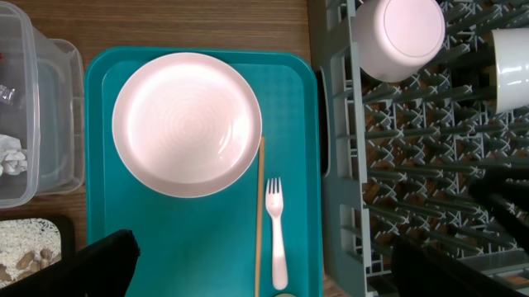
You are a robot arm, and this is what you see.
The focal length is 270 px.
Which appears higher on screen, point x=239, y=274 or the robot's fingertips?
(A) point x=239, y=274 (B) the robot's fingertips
(B) the robot's fingertips
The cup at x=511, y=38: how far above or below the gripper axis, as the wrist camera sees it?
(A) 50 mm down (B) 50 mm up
(B) 50 mm up
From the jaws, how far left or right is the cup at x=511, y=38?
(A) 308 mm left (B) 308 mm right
(B) 308 mm right
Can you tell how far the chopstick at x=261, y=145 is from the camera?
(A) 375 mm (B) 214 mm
(A) 375 mm
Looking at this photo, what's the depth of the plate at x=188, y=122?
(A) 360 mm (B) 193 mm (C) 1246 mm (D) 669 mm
(A) 360 mm
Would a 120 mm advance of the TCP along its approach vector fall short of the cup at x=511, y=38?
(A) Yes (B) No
(A) Yes
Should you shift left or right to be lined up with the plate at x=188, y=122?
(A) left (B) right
(A) left
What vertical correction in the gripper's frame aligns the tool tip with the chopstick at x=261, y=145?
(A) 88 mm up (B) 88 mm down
(B) 88 mm down
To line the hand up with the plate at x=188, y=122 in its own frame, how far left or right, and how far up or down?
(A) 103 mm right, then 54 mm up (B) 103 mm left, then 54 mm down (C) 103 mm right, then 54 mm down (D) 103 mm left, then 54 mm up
(B) 103 mm left, then 54 mm down
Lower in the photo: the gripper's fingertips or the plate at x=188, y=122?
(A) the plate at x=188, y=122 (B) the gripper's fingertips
(B) the gripper's fingertips
